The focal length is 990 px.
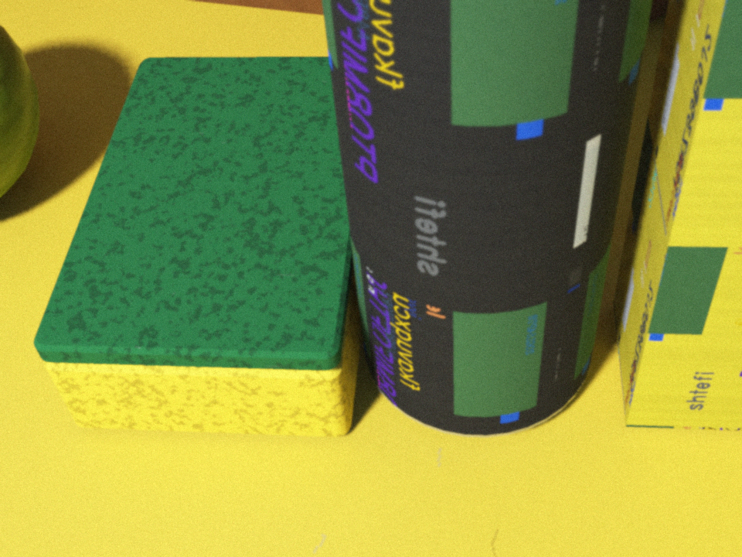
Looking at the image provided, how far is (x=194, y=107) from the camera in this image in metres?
0.25

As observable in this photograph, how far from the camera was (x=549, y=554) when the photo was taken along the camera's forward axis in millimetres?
200

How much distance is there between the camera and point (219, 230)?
0.22 metres

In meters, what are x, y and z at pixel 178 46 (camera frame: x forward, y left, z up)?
(0.323, 0.063, 0.076)

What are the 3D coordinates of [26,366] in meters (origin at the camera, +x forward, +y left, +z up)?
(0.241, 0.084, -0.021)

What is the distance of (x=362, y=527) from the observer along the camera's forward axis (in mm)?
207

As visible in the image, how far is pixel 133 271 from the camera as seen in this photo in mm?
215

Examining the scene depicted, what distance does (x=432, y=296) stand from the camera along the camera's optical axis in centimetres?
18.2

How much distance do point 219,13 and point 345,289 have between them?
0.532ft

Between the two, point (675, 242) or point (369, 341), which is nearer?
point (675, 242)

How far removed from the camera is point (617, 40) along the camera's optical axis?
5.71 inches

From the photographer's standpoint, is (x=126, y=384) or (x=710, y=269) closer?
(x=710, y=269)

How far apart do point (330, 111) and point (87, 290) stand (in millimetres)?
75

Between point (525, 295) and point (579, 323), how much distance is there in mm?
23

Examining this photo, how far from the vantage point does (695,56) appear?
0.506 ft

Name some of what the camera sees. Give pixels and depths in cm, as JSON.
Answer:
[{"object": "sponge", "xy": [212, 258], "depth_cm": 21.6}]

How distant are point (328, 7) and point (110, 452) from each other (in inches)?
4.72

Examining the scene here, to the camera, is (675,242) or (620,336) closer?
(675,242)
